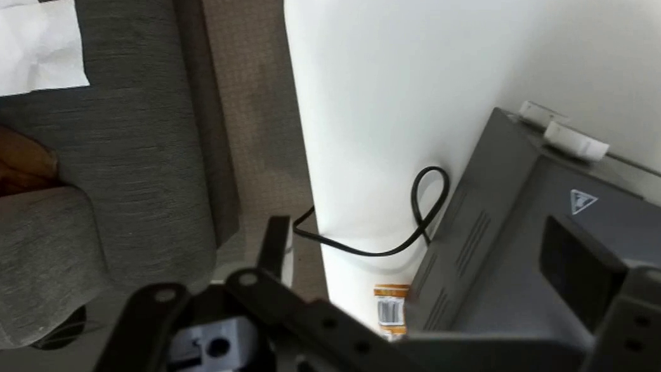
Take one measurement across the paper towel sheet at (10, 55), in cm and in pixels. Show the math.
Actual size: about 14.9 cm
Edges: (4, 9), (15, 93)
Apparent size = sqrt((15 - 4)^2 + (93 - 9)^2) = 85 px
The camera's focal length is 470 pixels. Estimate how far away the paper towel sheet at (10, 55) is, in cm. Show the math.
Distance from the camera = focal length * actual size / apparent size = 470 * 14.9 / 85 = 82.4 cm
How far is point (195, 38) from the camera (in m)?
1.099
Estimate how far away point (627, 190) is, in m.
0.290
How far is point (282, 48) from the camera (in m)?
1.254
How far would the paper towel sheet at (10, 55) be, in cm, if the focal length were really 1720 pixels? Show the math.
Distance from the camera = focal length * actual size / apparent size = 1720 * 14.9 / 85 = 301.5 cm
